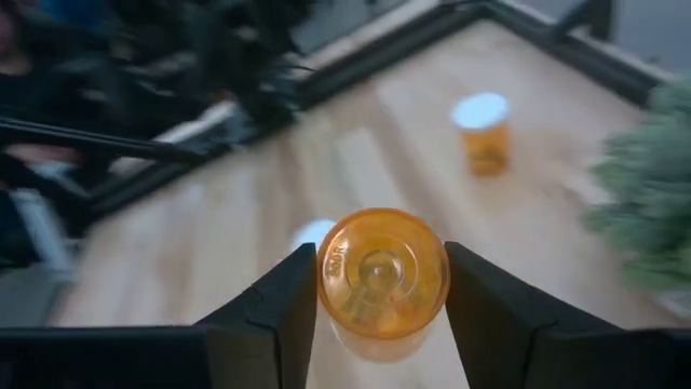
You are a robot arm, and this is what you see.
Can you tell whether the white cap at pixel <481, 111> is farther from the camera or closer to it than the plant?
farther
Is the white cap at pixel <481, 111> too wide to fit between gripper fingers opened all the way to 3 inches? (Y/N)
N.
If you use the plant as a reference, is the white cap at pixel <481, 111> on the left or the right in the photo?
left
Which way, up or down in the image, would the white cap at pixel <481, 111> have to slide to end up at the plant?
down
